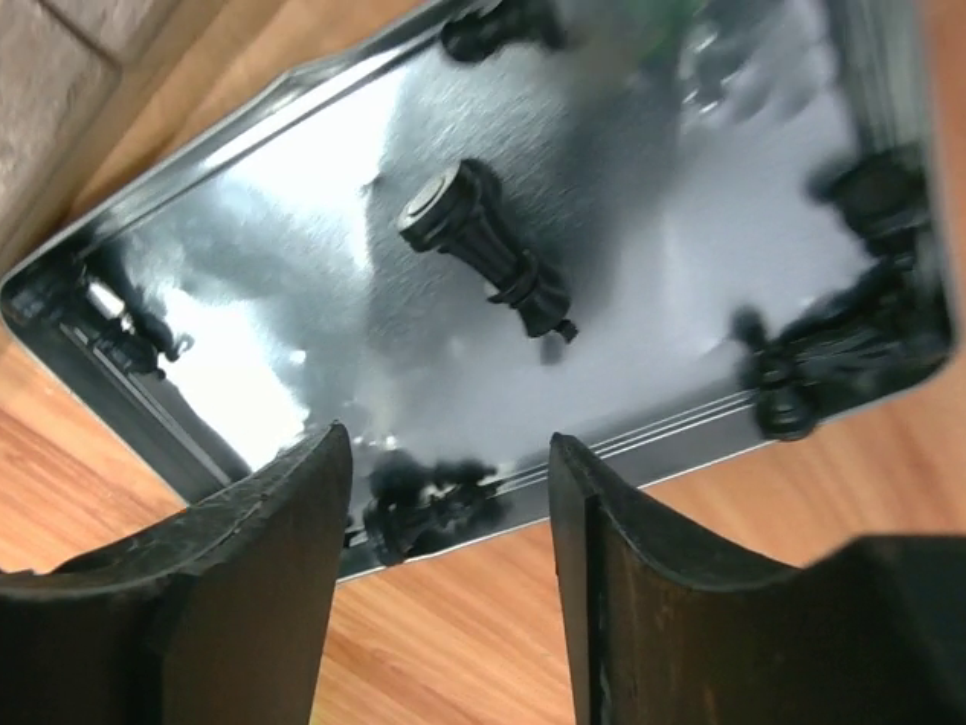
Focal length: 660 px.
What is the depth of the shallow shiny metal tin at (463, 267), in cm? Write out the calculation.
Physical size ~ 19.5 cm
Opposite edges: (79, 393), (929, 115)
Apparent size = sqrt((929 - 79)**2 + (393 - 115)**2) = 894 px
Depth = focal length * physical size / apparent size = 660 * 19.5 / 894 = 14.4 cm
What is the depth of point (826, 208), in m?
0.139
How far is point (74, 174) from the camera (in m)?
0.131
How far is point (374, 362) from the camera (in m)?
0.167
